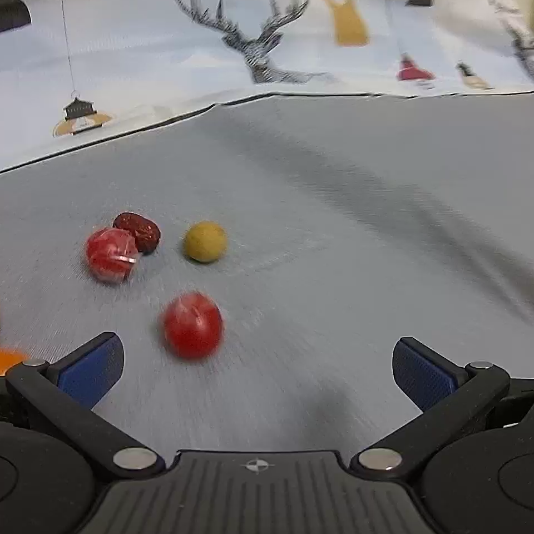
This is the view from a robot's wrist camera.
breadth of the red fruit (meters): 0.03
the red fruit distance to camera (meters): 0.19
